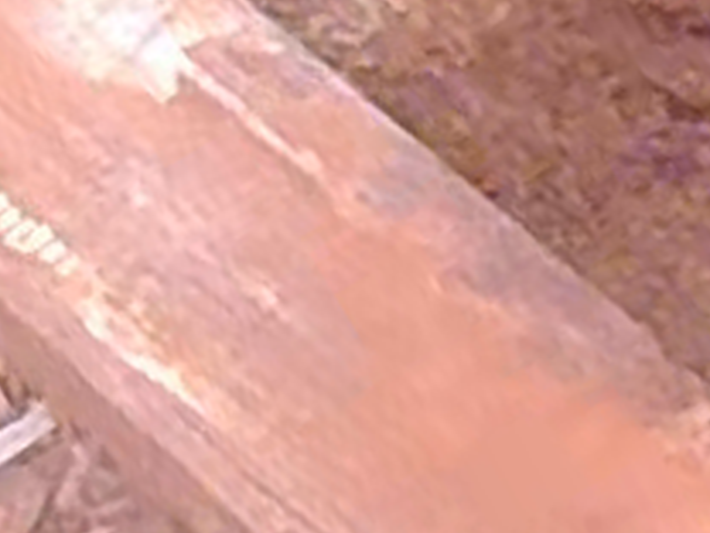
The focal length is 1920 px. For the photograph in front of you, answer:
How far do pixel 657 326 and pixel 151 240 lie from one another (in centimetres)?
19.7

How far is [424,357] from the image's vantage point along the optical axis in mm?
300

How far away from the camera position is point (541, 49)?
0.489m

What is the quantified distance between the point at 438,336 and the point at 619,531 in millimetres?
41

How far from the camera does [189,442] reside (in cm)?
29.9

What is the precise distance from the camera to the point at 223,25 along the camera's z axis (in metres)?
0.317

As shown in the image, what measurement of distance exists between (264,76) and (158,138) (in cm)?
2.0

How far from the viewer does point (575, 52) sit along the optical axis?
489mm

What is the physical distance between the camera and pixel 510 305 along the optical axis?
30.1cm

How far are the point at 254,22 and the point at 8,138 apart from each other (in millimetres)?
44

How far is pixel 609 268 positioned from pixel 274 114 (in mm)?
182

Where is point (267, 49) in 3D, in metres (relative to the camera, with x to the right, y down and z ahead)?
(-0.014, -0.035, 0.315)

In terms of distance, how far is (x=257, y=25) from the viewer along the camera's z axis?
31.6 cm

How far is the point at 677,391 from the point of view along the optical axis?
11.62 inches

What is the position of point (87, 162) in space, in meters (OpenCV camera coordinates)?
(-0.043, -0.017, 0.309)

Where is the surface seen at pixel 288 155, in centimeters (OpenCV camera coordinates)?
(-1.1, -1.8, 30.9)

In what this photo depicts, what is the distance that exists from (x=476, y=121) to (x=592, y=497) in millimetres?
204

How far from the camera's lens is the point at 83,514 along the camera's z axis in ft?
1.462
